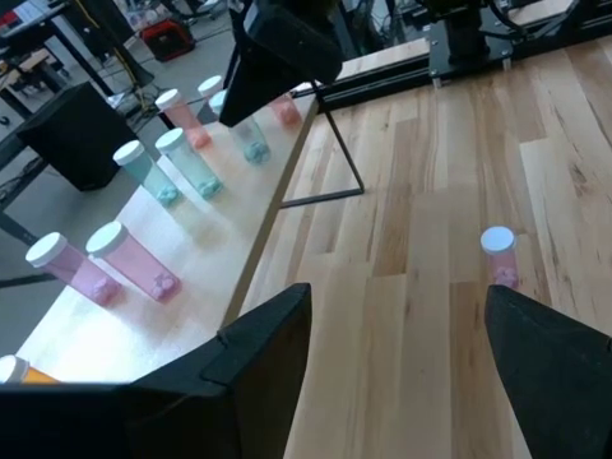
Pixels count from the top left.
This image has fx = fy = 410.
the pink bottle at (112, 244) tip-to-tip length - 68 millimetres
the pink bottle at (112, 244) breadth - 23 millimetres
